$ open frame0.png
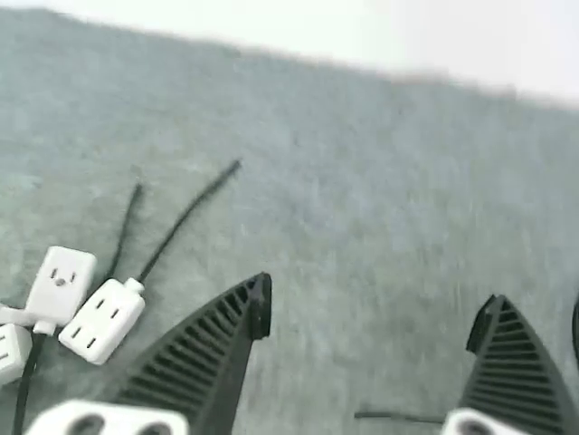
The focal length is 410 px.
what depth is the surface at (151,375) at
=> 88 mm
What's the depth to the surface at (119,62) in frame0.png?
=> 440 mm
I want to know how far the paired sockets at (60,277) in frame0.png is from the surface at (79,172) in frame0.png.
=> 117 mm
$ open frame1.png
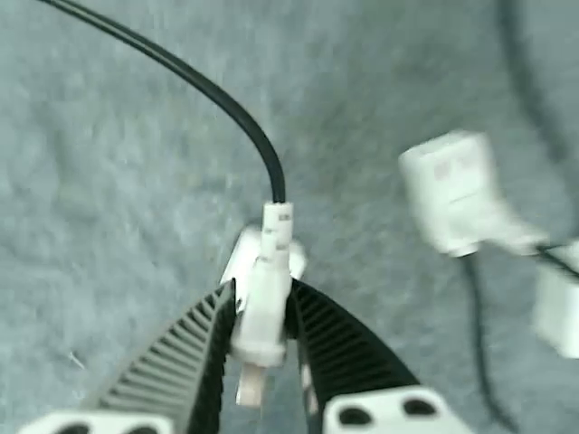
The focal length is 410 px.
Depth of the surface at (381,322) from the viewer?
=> 214 mm
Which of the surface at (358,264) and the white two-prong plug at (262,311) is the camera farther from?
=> The surface at (358,264)
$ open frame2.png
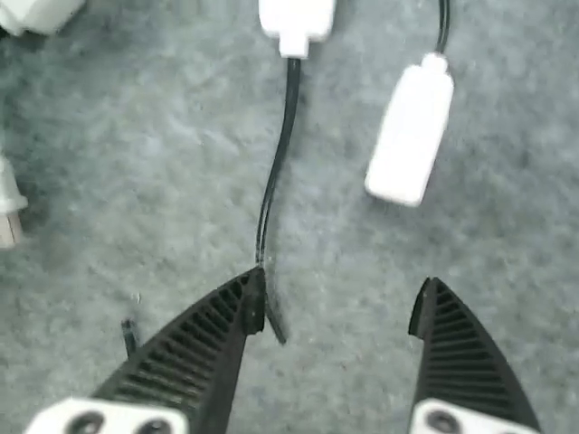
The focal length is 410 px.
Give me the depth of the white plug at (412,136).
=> 158 mm
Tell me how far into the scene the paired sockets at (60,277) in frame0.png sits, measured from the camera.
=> 279 mm
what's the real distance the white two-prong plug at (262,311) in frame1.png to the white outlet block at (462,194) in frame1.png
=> 111 mm
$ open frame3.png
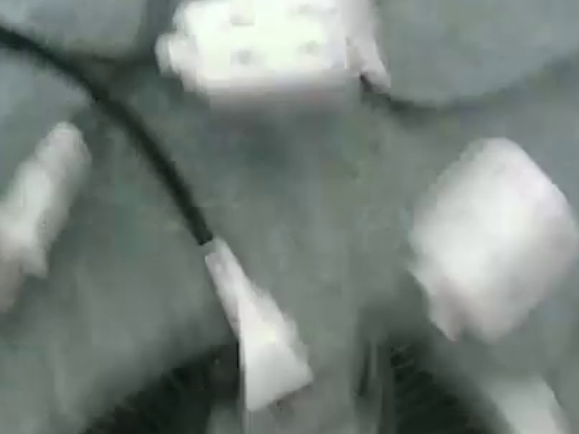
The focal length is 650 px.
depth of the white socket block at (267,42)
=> 202 mm
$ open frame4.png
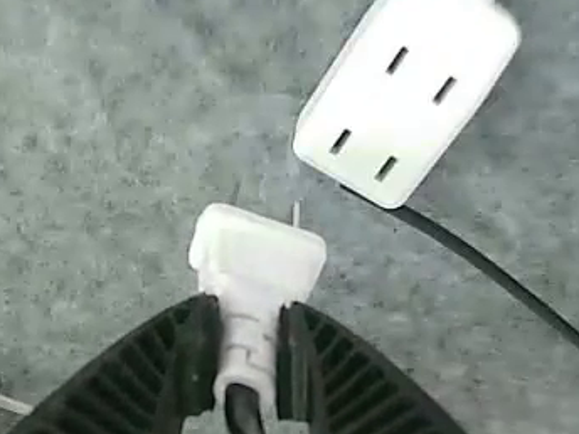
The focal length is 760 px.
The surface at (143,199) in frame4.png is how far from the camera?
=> 208 mm
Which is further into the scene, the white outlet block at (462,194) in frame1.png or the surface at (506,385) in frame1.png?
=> The surface at (506,385) in frame1.png
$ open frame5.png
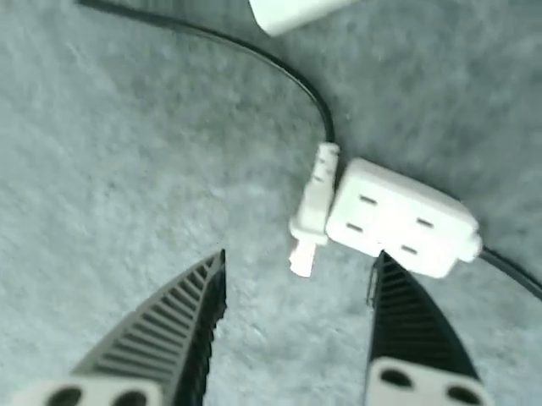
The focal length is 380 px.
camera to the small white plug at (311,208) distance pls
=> 150 mm
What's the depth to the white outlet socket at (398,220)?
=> 142 mm
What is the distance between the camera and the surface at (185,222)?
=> 188 mm
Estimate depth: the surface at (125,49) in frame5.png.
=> 166 mm
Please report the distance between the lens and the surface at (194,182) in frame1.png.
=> 189 mm
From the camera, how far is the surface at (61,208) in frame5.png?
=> 204 mm
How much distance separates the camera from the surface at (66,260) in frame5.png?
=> 215 mm
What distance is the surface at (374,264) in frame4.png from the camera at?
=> 212 mm
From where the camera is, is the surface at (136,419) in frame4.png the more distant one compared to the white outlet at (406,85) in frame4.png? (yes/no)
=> No
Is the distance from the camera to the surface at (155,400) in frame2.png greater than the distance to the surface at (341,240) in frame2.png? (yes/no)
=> No
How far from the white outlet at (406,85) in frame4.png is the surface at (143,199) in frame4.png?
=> 81 mm
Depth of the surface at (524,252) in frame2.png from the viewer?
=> 195 mm
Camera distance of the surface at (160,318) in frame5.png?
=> 92 mm
